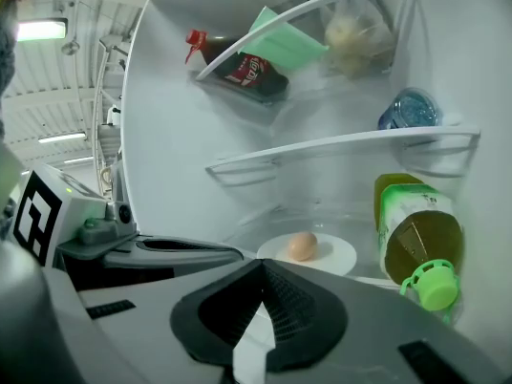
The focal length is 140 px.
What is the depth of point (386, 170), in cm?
31.3
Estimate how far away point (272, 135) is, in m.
0.476
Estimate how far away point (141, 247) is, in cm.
8.4
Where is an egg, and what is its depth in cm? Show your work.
Location: (304, 244)
Endpoints: (288, 246), (316, 246)
Apparent size = 316 − 288 = 28 px
Physical size ≈ 4.1 cm
Distance from the camera = focal length × physical size ÷ apparent size = 140 × 4.1 ÷ 28 = 20.5 cm
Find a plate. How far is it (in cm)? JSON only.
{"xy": [335, 256], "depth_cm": 19.8}
